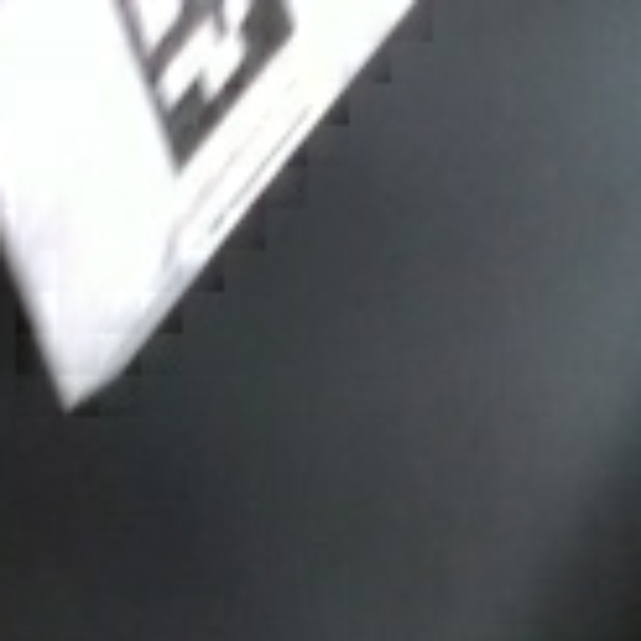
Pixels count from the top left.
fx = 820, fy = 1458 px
**Let me know the depth of point column 607, row 377. (in cm)**
Depth: 14.1 cm.

**How far apart are point column 268, row 216 and point column 627, row 96 in real space, point to point? (in cm)**
Estimated: 6.1 cm.

**Range to point column 476, row 424? (in cm)**
Approximately 14.1 cm.

**whats closer to the camera point column 127, row 247 or point column 455, row 596**
Point column 127, row 247.

**How far from the camera would you say point column 268, row 216 is? (in cm)**
It's 13.9 cm away.

